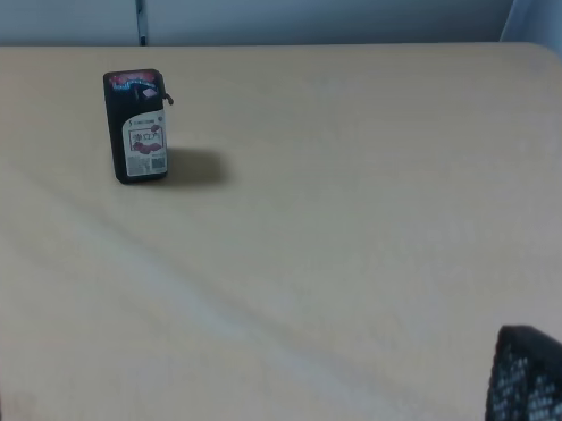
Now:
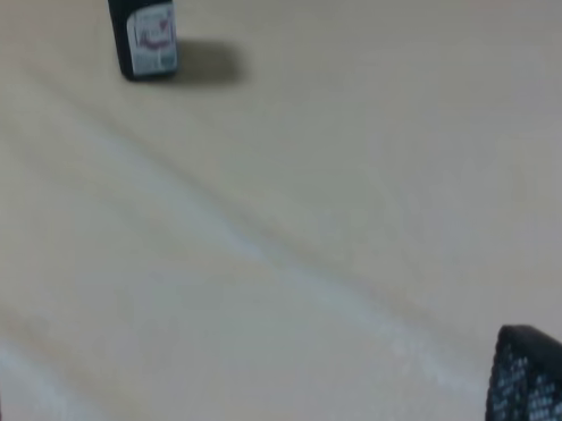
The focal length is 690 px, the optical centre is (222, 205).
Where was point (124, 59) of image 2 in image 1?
[119, 163]
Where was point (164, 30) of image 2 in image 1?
[155, 134]
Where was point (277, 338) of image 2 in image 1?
[263, 415]
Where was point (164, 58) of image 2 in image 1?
[155, 161]
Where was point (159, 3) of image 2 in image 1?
[151, 111]
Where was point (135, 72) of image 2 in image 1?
[129, 174]
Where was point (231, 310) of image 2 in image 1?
[217, 388]
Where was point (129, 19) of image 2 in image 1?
[125, 125]
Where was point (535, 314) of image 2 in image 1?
hidden
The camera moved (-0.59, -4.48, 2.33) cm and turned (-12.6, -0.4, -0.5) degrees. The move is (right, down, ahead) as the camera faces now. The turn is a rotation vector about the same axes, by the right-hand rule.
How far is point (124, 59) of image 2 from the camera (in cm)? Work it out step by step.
Match in image 1: (119, 163)
Lens distortion: small
Corrected for the turn = (119, 163) rotated by (12.6, 0.4, 0.5) degrees = (121, 5)
Parallax in y = 5 − 59 = -54 px
Pixels from centre = 5 − 205 = -200 px
Depth = (focal length × move down − pixels from centre × move ahead) / parallax = (690 × (-4.48) − (-200) × 2.33) / (-54) = (-3091.2 − (-466)) / (-54) = -2625.2 / (-54) = 48.6 cm
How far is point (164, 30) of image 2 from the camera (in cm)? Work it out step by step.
Match in image 1: (155, 134)
Lens distortion: small
Corrected for the turn = (155, 134) rotated by (12.6, 0.4, 0.5) degrees = (158, -26)
Parallax in y = -26 − 30 = -56 px
Pixels from centre = -26 − 205 = -231 px
Depth = (focal length × move down − pixels from centre × move ahead) / parallax = (690 × (-4.48) − (-231) × 2.33) / (-56) = (-3091.2 − (-538.23)) / (-56) = -2552.97 / (-56) = 45.6 cm
